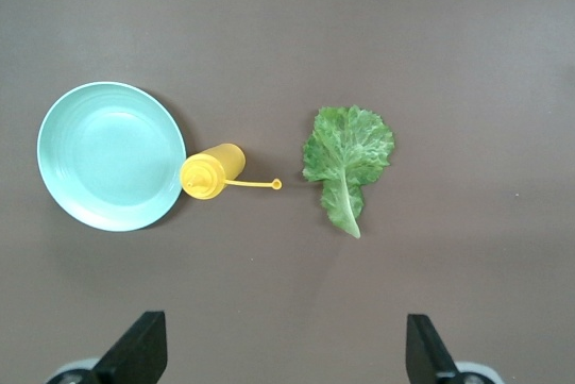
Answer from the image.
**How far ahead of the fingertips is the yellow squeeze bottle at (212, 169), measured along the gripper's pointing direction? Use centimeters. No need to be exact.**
approx. 26cm

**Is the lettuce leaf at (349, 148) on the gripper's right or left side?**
right

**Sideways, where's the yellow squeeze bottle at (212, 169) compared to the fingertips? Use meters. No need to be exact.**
left: 0.09m

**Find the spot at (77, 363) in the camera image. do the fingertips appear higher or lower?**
higher

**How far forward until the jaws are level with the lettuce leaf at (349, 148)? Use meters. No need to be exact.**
approx. 0.38m

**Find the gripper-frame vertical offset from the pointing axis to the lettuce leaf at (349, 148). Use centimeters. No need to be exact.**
up: 5cm

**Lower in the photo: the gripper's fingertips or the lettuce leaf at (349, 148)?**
the gripper's fingertips

